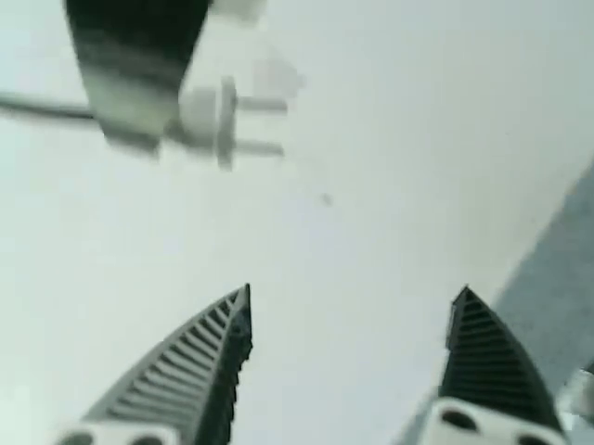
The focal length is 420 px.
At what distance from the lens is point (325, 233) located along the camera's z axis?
50.1cm

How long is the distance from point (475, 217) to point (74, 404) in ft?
1.72

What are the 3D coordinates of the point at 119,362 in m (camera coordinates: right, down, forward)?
(-0.207, 0.164, 0.496)

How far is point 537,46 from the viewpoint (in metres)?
0.51

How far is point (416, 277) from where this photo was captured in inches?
19.57

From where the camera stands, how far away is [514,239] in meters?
0.50

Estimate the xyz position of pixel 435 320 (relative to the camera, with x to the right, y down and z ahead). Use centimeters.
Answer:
(16.5, 11.5, 49.4)

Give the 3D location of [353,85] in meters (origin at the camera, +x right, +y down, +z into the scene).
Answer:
(0.071, -0.167, 0.510)

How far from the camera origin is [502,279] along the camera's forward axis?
0.50 m

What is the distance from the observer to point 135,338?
1.632 ft

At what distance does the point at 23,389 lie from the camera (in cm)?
49.6

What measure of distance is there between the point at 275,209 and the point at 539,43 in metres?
0.38

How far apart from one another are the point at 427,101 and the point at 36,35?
0.47 metres

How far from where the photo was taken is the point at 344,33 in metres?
0.51

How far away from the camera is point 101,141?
51.3 cm

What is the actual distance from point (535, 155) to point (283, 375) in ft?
1.31

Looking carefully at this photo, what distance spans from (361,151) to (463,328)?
420mm

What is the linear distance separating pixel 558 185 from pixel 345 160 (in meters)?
0.26
